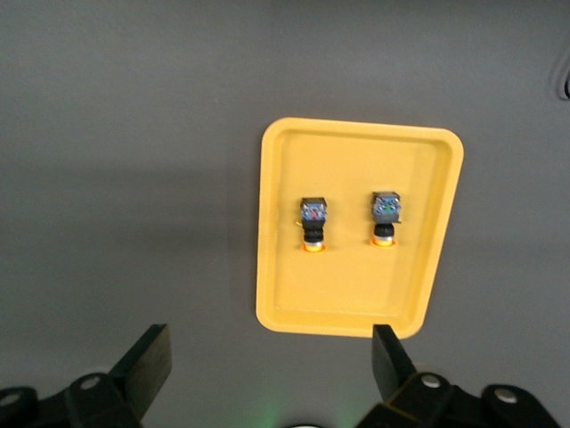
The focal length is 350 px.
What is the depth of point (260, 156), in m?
0.485
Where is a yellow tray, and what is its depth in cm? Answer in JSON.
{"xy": [354, 285], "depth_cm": 55.3}
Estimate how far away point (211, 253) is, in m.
0.541
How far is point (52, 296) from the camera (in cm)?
57.5
